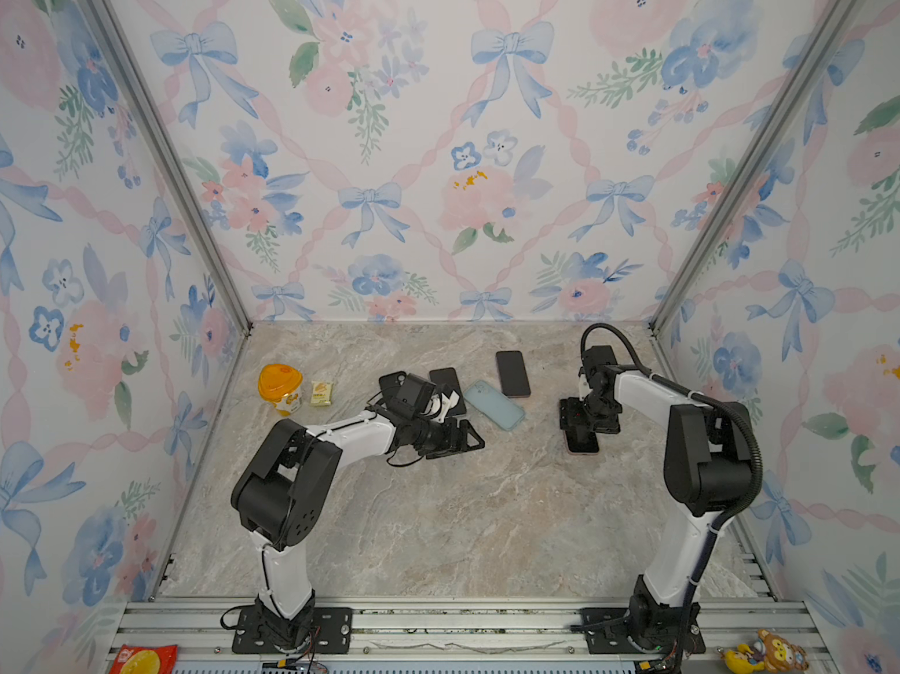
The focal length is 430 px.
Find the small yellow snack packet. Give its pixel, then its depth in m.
(320, 393), 1.064 m
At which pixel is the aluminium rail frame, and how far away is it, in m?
(480, 645), 0.745 m
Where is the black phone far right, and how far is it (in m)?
(514, 382), 1.097 m
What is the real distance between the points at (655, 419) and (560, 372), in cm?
48.7
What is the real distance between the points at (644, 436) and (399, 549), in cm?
61.8
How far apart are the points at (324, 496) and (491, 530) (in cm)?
48.5
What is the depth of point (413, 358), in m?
1.155
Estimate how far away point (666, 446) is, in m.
0.585
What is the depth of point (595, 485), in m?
0.933
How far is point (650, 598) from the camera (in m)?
0.663
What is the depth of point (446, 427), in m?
0.843
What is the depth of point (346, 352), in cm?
117.3
